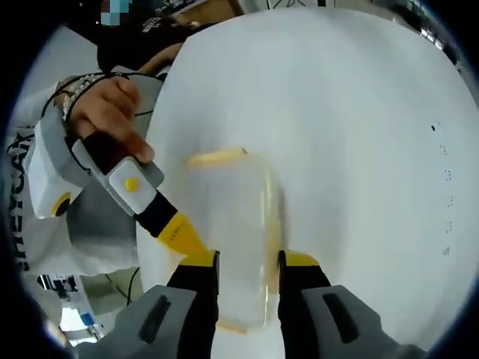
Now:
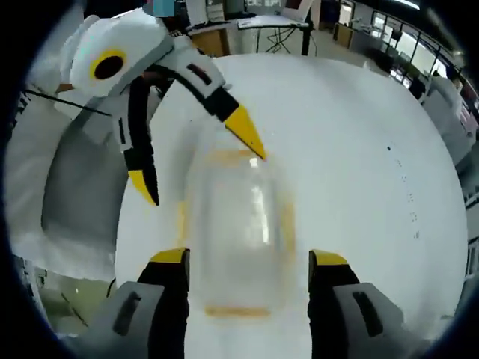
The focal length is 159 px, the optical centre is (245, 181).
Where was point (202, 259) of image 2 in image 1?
hidden
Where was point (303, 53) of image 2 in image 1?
[320, 4]
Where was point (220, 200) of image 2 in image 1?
[216, 200]
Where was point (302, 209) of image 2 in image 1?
[310, 215]
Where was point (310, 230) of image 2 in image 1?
[315, 242]
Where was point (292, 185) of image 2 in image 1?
[299, 183]
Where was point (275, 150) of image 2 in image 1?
[280, 133]
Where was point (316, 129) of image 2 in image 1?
[337, 99]
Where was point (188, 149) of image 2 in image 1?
[185, 139]
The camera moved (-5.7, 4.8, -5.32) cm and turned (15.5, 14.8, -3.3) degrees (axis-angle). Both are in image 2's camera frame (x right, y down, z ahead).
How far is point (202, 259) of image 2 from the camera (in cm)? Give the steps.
In image 1: hidden, so can't triangulate
Depth ≈ 20.2 cm
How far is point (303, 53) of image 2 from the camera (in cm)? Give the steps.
In image 1: (320, 4)
Lens distortion: too large to triangulate
Depth ≈ 57.9 cm
